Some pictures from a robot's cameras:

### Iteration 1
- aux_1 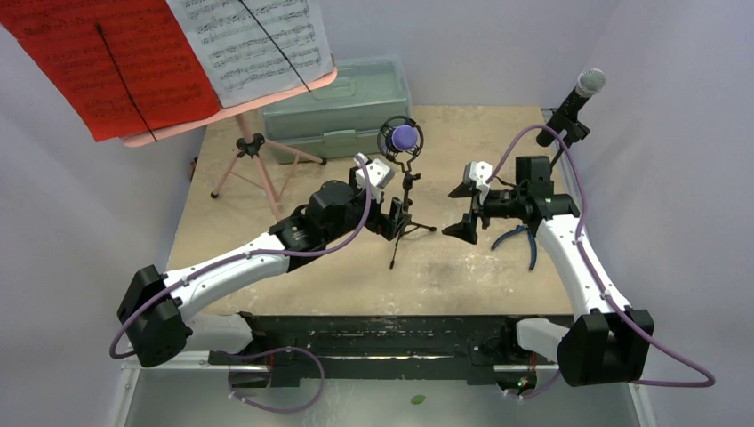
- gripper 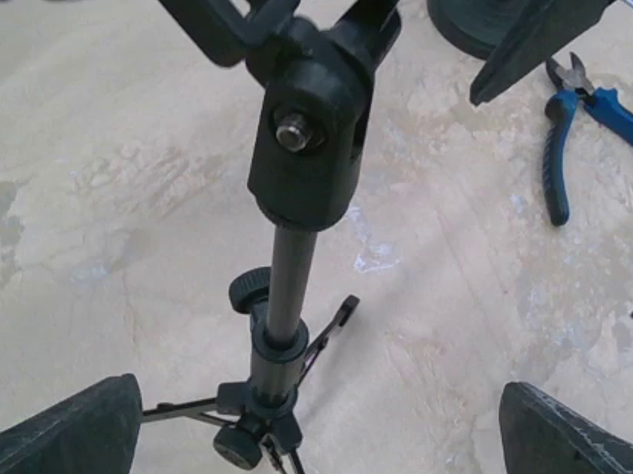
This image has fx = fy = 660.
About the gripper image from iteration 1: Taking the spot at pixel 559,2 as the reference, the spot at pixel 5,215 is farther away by twenty-one centimetres.

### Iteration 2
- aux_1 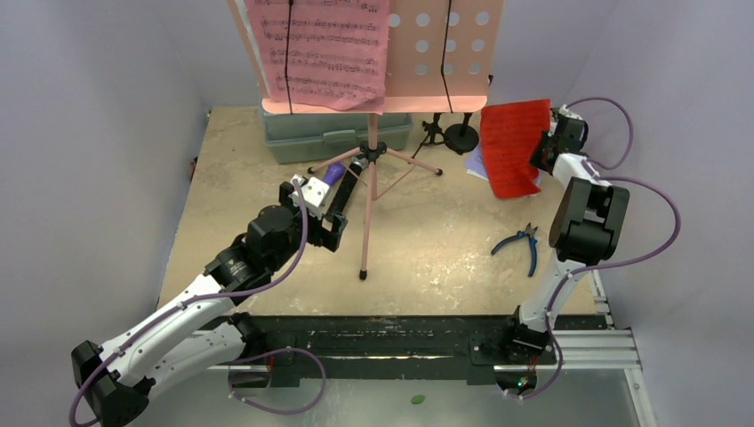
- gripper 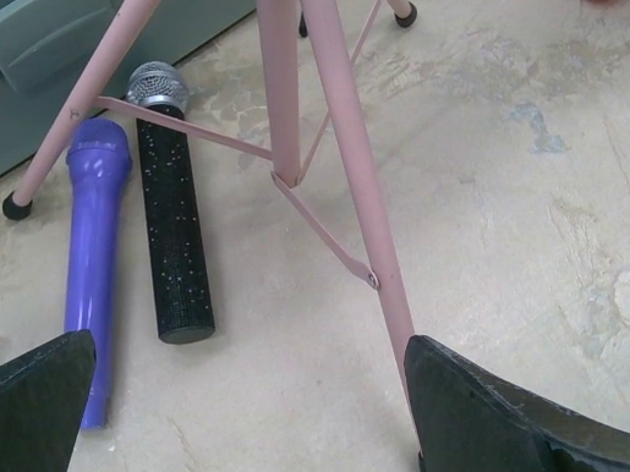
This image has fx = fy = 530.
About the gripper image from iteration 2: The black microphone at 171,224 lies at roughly thirty-seven centimetres from the camera.
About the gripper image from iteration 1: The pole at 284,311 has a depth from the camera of nineteen centimetres.
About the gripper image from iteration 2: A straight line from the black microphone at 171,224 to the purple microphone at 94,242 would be six centimetres long.
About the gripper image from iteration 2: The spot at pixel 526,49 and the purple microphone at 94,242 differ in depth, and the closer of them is the purple microphone at 94,242.
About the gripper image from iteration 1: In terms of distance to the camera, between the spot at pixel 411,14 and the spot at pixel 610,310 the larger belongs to the spot at pixel 411,14.
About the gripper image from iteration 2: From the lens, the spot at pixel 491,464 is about nine centimetres away.
